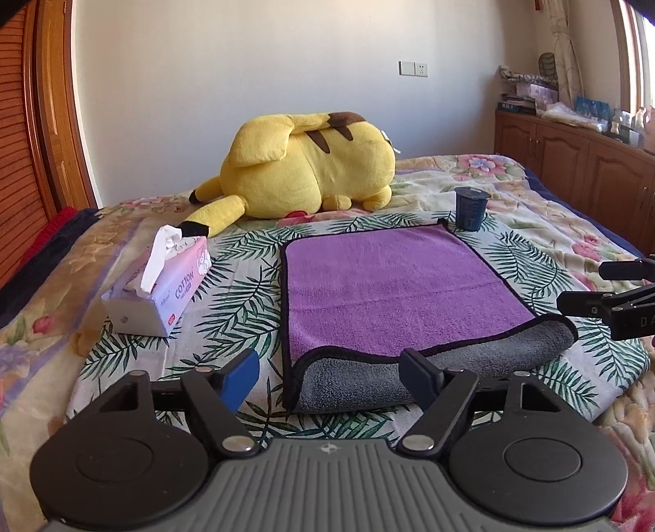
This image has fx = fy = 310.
Report the depth value at point (531, 144). Use centimeters. -> 128.7 centimetres.
between point (519, 390) and point (109, 352) which is further from camera -> Point (109, 352).
Point (232, 263) closer than point (421, 122)? -> Yes.
depth check: point (313, 178) beyond point (319, 397)? -> Yes.
In the actual world, point (109, 352) is how far from point (319, 397) (centimeters)? -> 25.9 centimetres.
